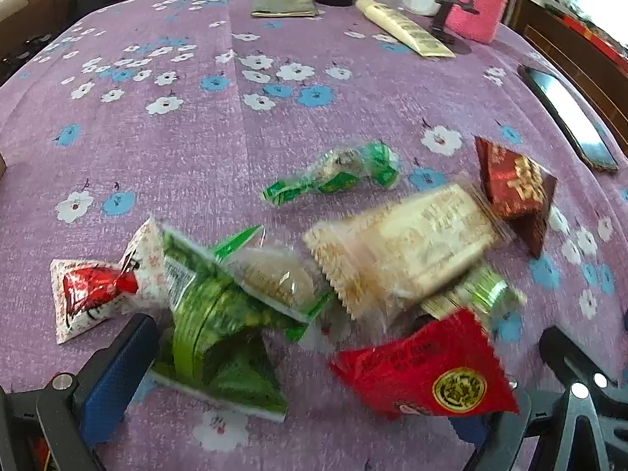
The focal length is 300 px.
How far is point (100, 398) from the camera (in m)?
0.06
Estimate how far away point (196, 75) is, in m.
0.21
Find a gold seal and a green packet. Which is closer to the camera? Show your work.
Gold seal: at (458, 384), depth ≈ 5.4 cm
Green packet: at (337, 169), depth ≈ 13.7 cm
Comparison: 5.4 < 13.7
Answer: gold seal
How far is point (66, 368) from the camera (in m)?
0.10
